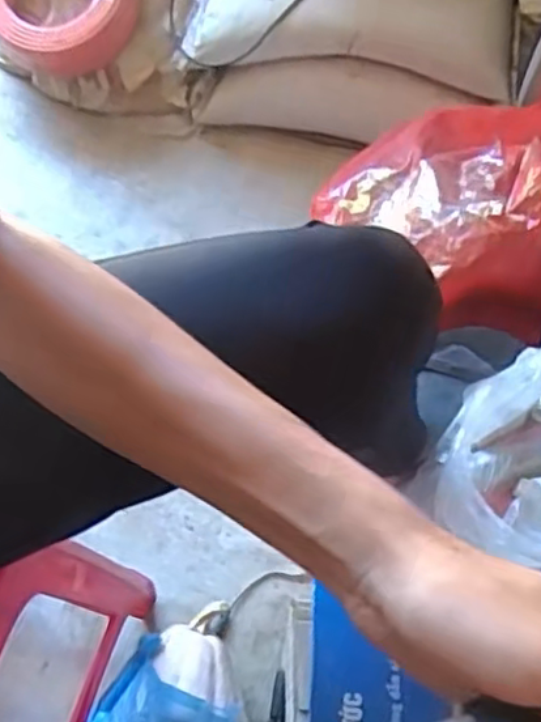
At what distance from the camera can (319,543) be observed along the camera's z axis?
1.002 feet

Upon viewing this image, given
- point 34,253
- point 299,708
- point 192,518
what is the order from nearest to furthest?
point 34,253 → point 299,708 → point 192,518

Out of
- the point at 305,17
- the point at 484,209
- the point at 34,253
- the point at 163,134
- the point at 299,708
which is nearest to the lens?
the point at 34,253

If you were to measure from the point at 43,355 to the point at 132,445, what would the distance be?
0.056 m

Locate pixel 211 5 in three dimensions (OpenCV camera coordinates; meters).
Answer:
(-0.095, -0.557, 1.322)

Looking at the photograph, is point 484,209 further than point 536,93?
No

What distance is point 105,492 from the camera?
477mm

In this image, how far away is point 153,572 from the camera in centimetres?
103.9

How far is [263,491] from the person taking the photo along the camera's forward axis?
31.7 cm

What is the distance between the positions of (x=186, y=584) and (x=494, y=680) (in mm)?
821

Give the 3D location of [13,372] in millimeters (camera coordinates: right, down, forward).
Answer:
(-124, 6, 384)

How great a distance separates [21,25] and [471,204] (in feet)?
2.820

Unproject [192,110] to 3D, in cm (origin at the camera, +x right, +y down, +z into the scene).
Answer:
(-13.2, -41.8, 138.9)

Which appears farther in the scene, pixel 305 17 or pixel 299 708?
pixel 305 17

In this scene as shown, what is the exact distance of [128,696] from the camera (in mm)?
829

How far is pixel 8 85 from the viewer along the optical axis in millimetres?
1475

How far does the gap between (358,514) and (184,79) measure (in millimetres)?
1202

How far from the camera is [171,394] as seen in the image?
33.3 cm

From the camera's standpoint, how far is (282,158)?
4.589 ft

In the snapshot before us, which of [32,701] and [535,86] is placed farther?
[535,86]

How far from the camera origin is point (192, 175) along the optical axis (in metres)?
1.433

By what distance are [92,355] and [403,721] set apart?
36.4 centimetres

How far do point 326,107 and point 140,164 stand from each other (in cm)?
33.8
